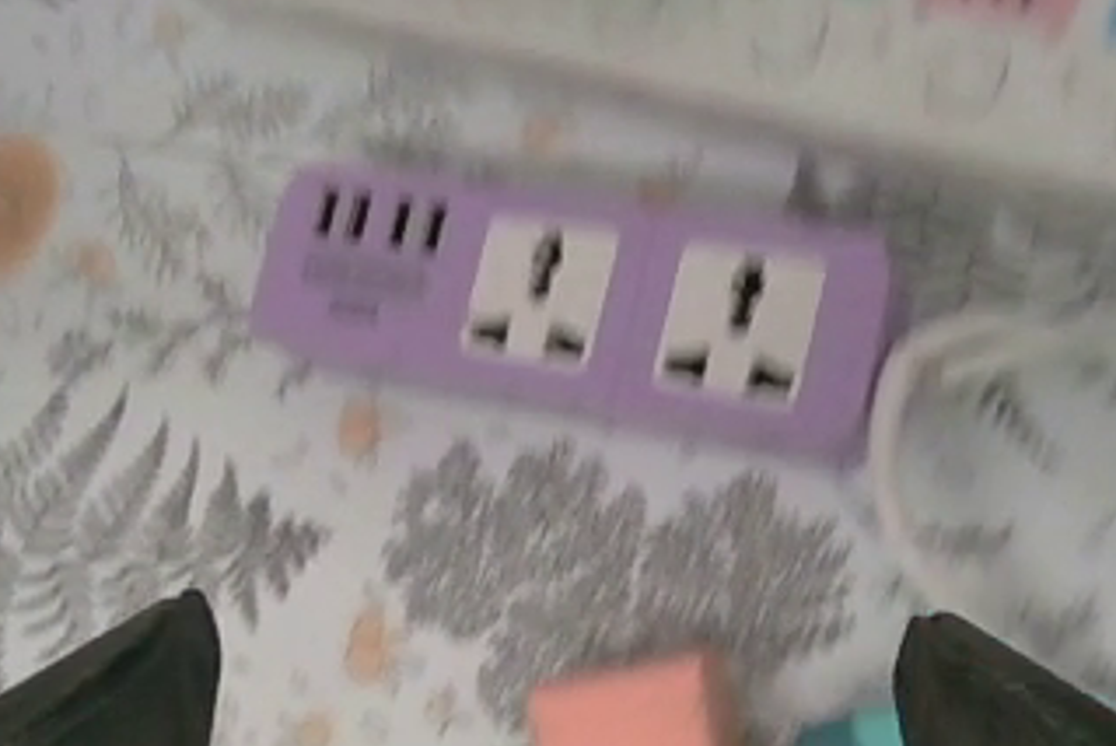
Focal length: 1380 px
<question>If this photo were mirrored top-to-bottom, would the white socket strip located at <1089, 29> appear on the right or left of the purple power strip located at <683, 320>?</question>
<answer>Right.</answer>
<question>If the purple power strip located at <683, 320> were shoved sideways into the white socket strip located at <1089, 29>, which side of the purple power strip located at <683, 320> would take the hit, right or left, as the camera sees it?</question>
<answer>Right.</answer>
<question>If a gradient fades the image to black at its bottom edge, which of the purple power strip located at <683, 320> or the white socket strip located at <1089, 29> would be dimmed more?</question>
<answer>The purple power strip.</answer>
